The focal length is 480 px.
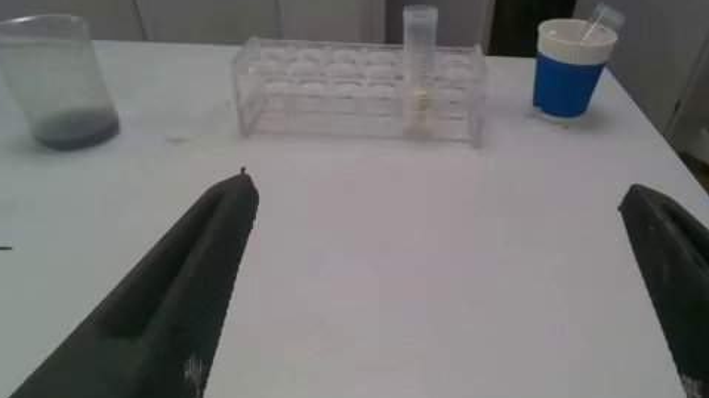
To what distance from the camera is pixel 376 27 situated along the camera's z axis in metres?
1.120

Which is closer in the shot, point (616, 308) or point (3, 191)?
point (616, 308)

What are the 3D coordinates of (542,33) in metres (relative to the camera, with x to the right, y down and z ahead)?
(0.189, -0.167, 0.471)

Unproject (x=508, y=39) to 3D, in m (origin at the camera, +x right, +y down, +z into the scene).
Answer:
(0.833, -0.860, 2.547)

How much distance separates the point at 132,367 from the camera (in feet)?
0.238

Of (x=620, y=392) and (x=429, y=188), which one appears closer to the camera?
(x=620, y=392)

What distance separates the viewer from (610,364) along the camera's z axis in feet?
0.893

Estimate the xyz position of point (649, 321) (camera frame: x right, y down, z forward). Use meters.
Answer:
(0.194, 0.081, 0.295)

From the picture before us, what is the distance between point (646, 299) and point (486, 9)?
1007mm

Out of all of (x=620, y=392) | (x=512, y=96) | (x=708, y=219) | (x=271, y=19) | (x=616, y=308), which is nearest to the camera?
(x=620, y=392)

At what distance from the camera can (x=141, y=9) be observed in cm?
143.1

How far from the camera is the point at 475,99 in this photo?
45.5 centimetres

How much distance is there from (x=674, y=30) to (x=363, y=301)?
5.017 feet

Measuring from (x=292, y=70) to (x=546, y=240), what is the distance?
283 millimetres

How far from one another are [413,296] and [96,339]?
26.1 cm

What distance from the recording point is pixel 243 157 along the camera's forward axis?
18.26 inches

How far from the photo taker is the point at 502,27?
2676 millimetres

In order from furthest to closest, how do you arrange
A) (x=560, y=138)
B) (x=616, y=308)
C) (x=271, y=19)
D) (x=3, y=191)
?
(x=271, y=19) > (x=560, y=138) > (x=3, y=191) > (x=616, y=308)

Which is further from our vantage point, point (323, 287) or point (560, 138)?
point (560, 138)

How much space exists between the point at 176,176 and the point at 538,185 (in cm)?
32.1

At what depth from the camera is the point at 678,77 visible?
4.695ft

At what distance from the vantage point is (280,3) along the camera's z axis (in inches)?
54.04

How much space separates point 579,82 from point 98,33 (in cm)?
140.5
